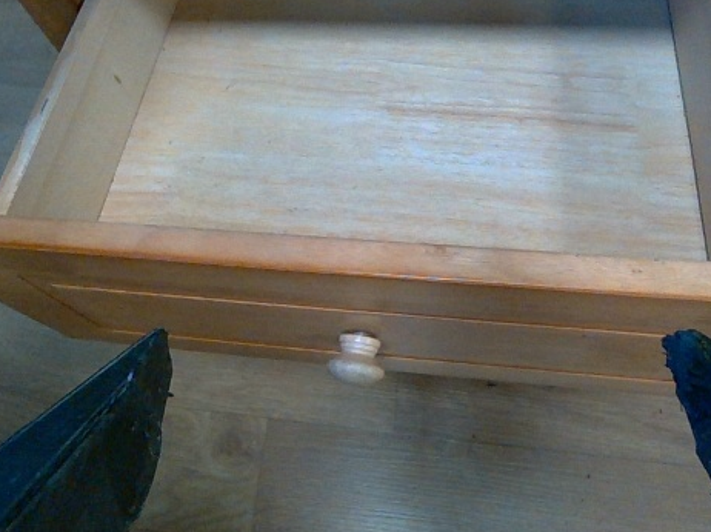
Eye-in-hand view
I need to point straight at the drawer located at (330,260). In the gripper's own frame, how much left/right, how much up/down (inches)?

0.7 left, 2.0 down

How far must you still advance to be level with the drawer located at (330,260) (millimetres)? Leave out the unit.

97

